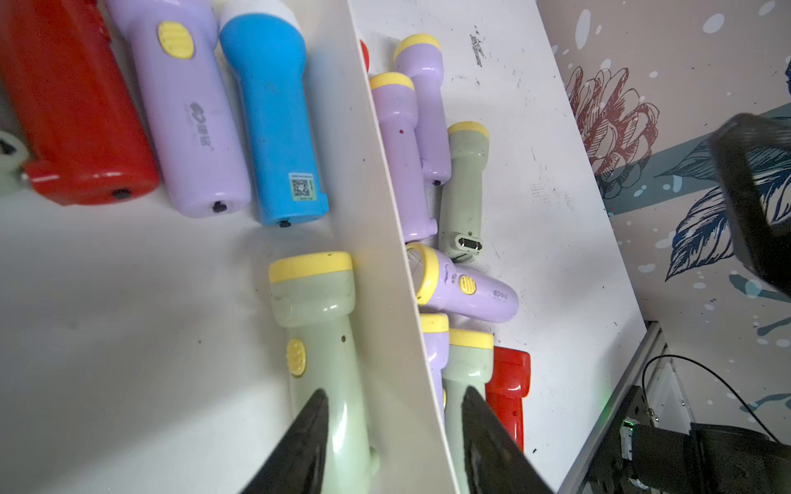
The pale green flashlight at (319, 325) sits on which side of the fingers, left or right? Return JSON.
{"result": "left"}

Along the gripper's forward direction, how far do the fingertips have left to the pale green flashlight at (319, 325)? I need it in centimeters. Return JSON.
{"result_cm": 4.5}

